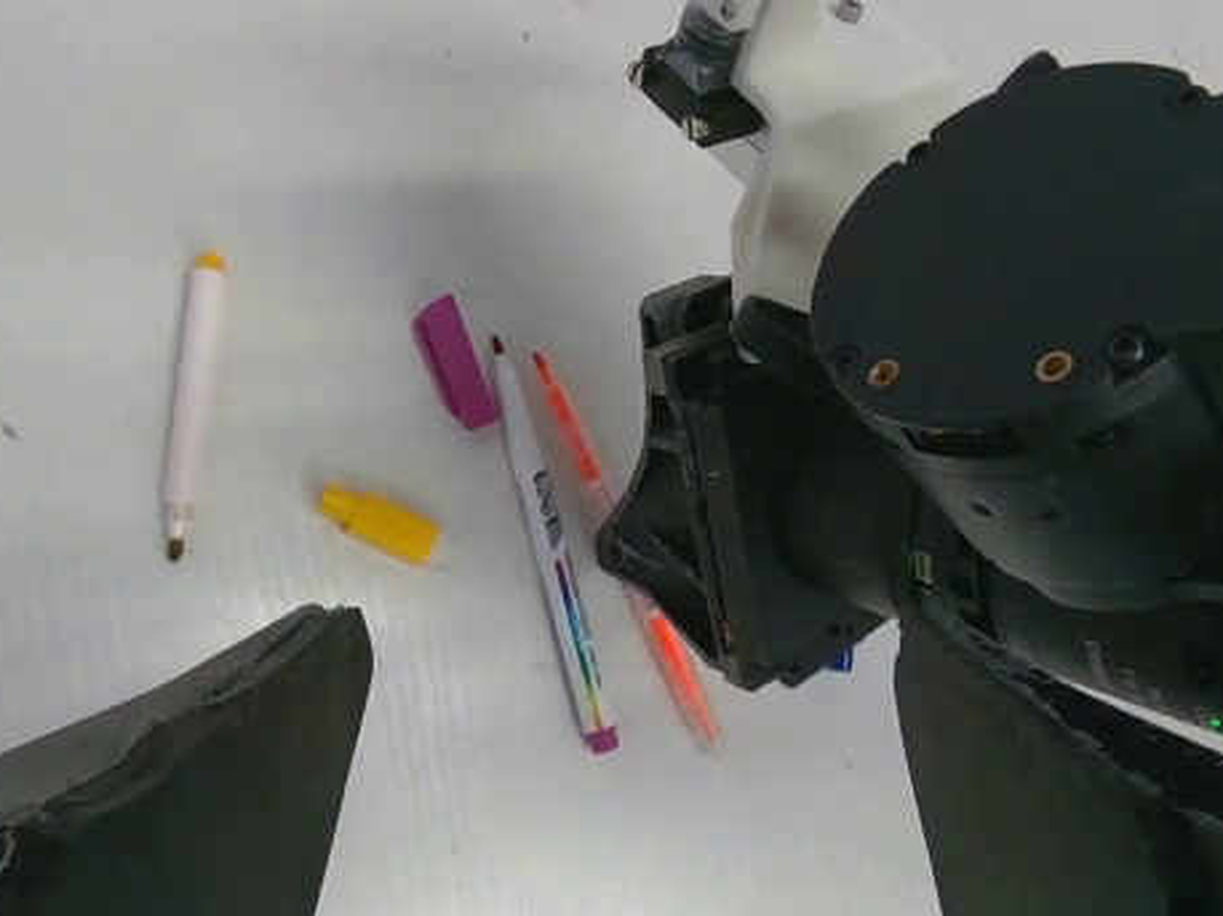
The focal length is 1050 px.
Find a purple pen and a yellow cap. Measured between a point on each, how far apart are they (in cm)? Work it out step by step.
Purple pen: at (548, 546), depth ≈ 33.2 cm
Yellow cap: at (385, 527), depth ≈ 30.3 cm
Offset in the image plane ≈ 4.6 cm
Depth offset = 33.2 - 30.3 = 2.9 cm
Distance = sqrt(offset in the image plane^2 + depth offset^2) = sqrt(4.6^2 + 2.9^2) = 5.4 cm
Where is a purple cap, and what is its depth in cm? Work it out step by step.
Position in the image: (455, 361)
Edges: (430, 306), (479, 427)
Size in the image = sqrt((479 - 430)^2 + (427 - 306)^2) = 131 px
Physical size ≈ 4.0 cm
Distance from the camera = focal length * physical size / size in the image = 1050 * 4.0 / 131 = 32.1 cm
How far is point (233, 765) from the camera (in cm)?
10.4
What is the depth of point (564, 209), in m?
0.354
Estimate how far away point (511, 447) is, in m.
0.333
